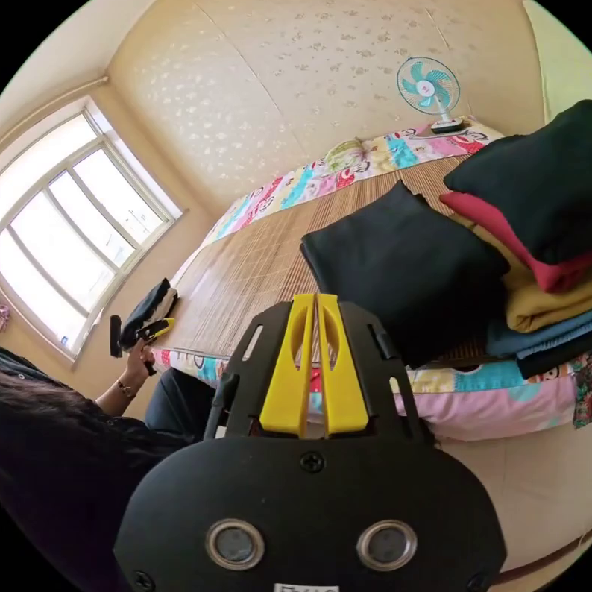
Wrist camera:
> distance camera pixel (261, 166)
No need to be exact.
Pixel (261, 166) sits about 1.6 m away.
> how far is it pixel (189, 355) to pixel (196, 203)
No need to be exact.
Roughly 2.0 m in a straight line.
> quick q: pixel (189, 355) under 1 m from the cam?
yes
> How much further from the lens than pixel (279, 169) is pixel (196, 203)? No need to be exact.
It's 0.5 m deeper.
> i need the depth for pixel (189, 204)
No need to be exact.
2.0 m, roughly.
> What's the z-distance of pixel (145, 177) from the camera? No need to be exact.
The depth is 1.7 m.
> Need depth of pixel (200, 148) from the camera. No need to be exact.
The depth is 1.6 m.
